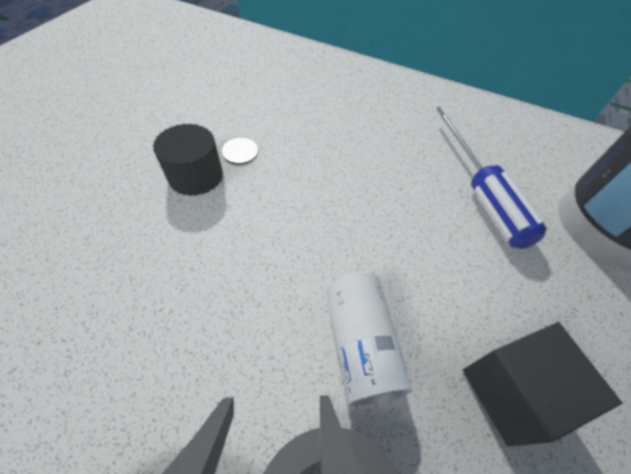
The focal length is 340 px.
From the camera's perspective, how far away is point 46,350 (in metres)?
0.152

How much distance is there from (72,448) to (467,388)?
16.2cm

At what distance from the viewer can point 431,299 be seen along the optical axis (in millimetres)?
172

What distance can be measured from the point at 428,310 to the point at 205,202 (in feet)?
0.451

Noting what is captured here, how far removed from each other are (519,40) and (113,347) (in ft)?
1.701

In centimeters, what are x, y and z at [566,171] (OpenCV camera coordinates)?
(17.1, -4.4, 22.9)

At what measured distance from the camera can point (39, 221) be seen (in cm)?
19.1

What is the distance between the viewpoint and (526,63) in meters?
0.431

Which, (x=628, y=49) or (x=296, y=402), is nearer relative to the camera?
(x=296, y=402)

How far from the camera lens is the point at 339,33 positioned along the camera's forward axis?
50.9 centimetres

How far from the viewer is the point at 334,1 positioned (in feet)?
1.572

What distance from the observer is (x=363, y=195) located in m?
0.210

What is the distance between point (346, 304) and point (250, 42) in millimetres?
266

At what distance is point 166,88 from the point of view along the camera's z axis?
263 millimetres

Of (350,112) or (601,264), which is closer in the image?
(601,264)

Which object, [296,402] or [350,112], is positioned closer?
[296,402]

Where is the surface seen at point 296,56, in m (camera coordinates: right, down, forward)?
(-0.016, -0.154, 0.296)
